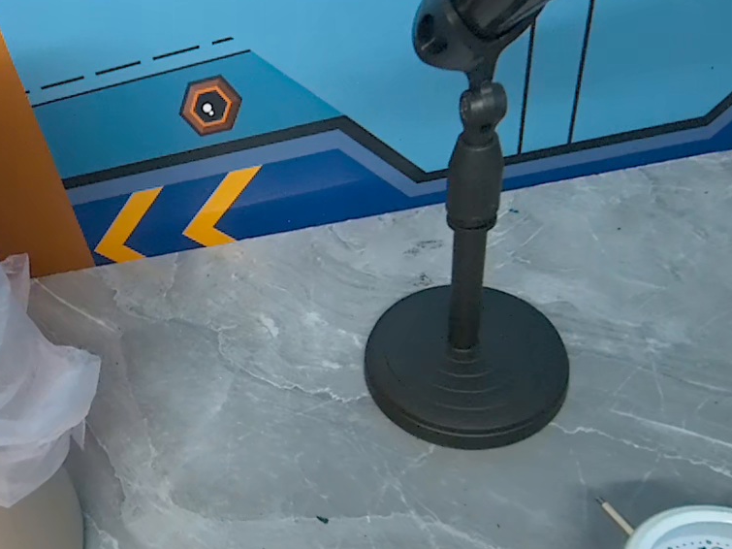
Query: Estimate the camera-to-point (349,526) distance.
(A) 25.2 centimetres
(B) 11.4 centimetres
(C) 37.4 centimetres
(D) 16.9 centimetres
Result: (C) 37.4 centimetres
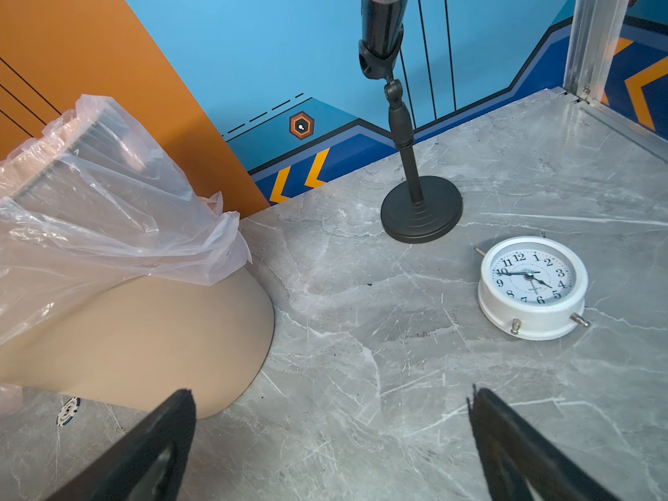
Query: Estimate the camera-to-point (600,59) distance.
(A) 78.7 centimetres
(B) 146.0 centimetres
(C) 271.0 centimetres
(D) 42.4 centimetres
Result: (D) 42.4 centimetres
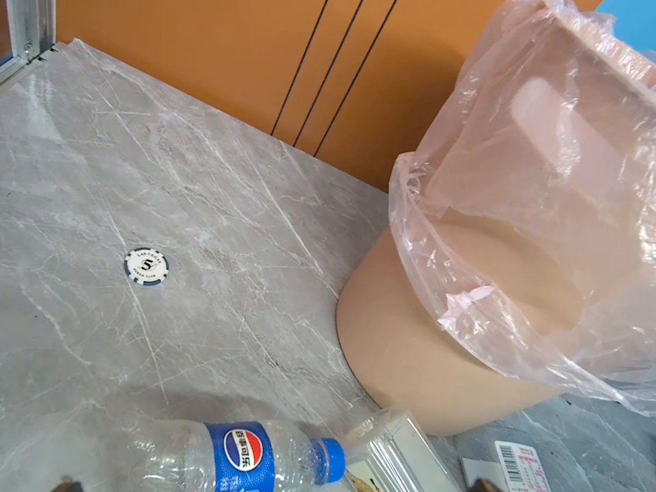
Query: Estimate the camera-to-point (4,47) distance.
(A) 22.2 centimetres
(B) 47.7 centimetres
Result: (B) 47.7 centimetres
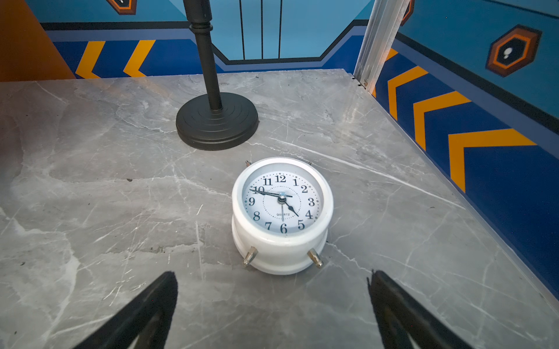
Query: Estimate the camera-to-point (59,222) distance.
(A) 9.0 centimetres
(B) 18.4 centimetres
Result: (B) 18.4 centimetres
